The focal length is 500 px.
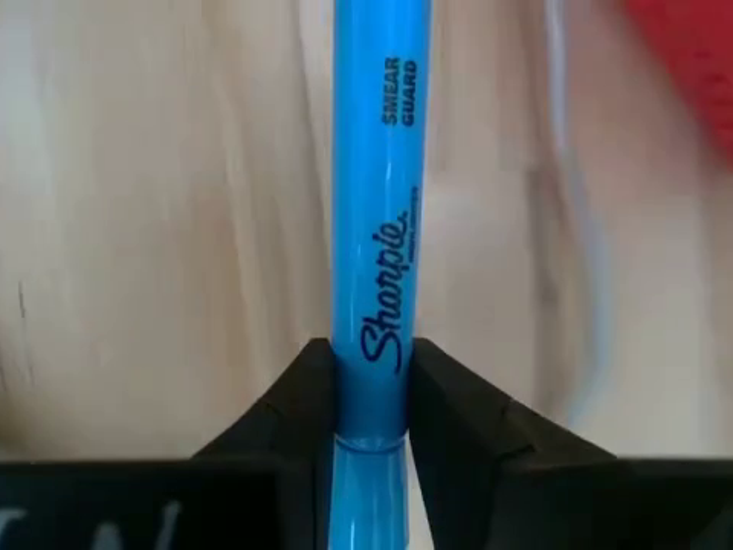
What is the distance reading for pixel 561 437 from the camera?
0.066 m

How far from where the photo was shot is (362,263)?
90 millimetres

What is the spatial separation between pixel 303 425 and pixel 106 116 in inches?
4.05

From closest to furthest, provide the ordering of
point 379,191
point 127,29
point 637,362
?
point 379,191 → point 127,29 → point 637,362

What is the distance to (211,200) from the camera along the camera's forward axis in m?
0.129

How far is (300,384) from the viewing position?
3.15 inches

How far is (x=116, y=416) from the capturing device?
0.429ft

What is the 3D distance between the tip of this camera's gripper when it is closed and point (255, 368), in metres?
0.042

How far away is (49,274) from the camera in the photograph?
12.5 cm

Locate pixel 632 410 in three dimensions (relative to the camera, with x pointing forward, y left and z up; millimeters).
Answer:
(154, -80, -41)

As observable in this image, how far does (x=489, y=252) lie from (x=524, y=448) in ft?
0.282

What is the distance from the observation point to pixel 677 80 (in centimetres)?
14.3

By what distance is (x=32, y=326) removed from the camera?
0.125 metres

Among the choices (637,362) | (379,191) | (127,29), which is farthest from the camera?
(637,362)

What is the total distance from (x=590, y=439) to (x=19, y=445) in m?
0.165

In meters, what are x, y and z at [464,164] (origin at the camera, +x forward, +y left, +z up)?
(0.139, -0.027, 0.030)

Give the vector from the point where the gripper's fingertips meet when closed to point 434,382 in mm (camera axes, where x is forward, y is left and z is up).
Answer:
(-27, -10, 2)

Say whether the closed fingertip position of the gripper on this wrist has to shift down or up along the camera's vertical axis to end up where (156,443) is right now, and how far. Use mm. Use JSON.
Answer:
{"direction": "down", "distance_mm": 27}

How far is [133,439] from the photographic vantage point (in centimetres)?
13.2

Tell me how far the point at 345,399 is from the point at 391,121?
2.01 inches

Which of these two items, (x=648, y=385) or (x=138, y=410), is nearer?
(x=138, y=410)

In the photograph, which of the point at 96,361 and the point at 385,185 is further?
the point at 96,361

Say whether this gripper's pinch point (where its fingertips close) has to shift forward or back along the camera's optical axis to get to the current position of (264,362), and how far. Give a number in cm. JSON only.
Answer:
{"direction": "forward", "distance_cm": 2.6}

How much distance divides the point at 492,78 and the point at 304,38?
0.170ft

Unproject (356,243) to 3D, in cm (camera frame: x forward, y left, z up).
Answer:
(8.9, 0.2, 0.6)

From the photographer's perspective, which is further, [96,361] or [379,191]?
[96,361]

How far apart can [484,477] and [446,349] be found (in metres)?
0.081
